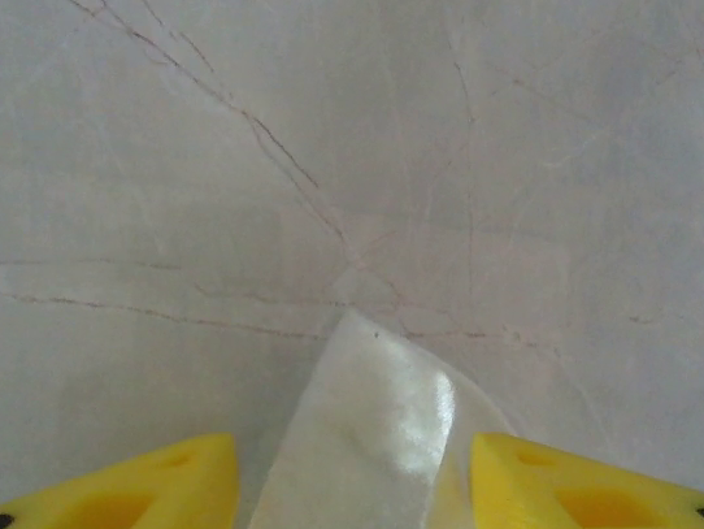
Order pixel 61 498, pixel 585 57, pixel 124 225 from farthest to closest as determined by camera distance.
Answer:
pixel 585 57, pixel 124 225, pixel 61 498

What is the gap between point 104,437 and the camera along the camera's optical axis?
0.090 m

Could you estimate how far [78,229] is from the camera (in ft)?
0.290

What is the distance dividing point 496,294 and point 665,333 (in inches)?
1.90

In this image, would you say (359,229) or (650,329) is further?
(650,329)

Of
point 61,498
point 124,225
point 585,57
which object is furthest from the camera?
point 585,57

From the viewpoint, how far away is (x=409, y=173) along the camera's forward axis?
0.105 meters

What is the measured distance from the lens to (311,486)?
0.331ft

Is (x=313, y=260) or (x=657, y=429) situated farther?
(x=657, y=429)

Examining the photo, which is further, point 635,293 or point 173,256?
point 635,293

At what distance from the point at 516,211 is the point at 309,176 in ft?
0.152

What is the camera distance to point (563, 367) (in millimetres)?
117

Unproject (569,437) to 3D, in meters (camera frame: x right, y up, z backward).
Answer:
(0.050, -0.040, -0.117)

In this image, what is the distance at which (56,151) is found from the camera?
87mm

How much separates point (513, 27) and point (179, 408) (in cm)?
10.5

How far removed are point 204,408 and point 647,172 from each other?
113 mm

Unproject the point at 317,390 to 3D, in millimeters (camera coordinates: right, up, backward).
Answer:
(-7, -25, -101)

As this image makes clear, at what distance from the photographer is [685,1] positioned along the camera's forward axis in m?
0.124

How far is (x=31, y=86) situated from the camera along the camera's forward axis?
0.282ft

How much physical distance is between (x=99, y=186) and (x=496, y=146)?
0.262 ft

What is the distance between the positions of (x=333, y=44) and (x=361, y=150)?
0.021m

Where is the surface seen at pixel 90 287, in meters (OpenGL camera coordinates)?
(-0.046, -0.004, -0.089)

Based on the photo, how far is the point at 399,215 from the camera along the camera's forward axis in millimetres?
105
